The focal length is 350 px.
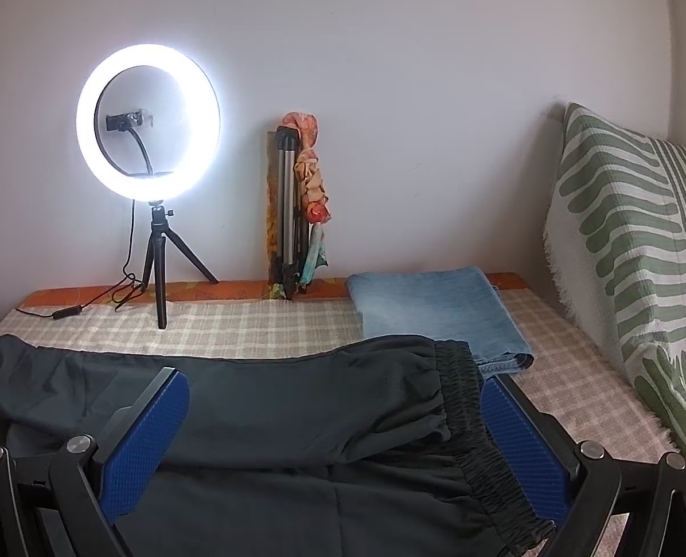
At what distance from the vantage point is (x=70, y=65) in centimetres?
38.7

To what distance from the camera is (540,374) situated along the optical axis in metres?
0.46

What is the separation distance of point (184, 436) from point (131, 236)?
16.78 inches

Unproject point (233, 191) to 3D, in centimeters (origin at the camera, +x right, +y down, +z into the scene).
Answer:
(-19.3, -15.3, 58.9)

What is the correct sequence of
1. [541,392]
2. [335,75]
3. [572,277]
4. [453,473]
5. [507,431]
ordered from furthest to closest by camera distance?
[572,277] → [335,75] → [541,392] → [453,473] → [507,431]

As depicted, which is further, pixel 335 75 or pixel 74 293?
pixel 74 293

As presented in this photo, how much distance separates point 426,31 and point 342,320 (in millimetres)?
526

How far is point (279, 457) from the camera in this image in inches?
12.66

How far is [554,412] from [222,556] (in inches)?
16.91

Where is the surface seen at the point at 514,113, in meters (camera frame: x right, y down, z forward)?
(0.351, -0.328, 0.594)

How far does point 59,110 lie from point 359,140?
566 millimetres

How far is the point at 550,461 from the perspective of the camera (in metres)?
0.07

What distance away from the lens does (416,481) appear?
12.00 inches

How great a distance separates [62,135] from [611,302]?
1.06 m

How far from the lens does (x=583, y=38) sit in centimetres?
50.9

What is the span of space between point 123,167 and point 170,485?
1.690 ft

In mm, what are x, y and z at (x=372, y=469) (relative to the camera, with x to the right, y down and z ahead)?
(31, 193, 318)

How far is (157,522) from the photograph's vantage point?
0.809ft

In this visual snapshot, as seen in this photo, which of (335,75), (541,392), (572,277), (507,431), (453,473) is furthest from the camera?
(572,277)

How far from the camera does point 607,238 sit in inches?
20.62

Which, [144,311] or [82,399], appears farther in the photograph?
[144,311]

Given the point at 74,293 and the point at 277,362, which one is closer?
the point at 277,362

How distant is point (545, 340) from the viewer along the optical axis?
1.723 feet
